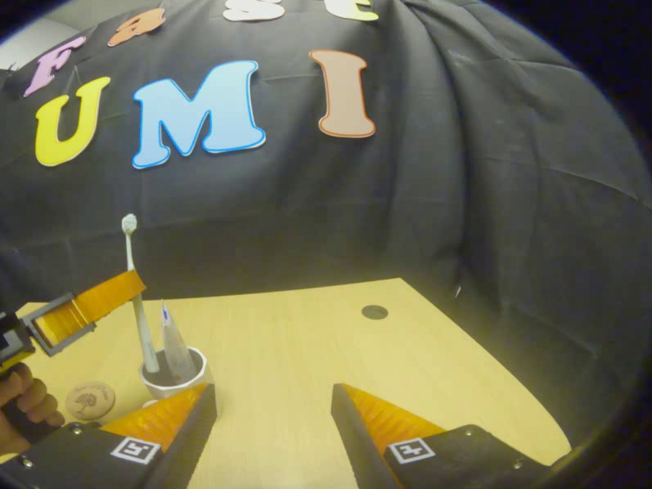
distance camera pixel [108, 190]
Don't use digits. Four hundred ninety-seven millimetres
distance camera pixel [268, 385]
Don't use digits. Three hundred one millimetres
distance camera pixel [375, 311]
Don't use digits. Five hundred fourteen millimetres
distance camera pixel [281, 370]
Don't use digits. Three hundred thirty-four millimetres
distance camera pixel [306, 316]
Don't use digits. Four hundred ninety-six millimetres
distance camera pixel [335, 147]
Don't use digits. Six hundred thirteen millimetres
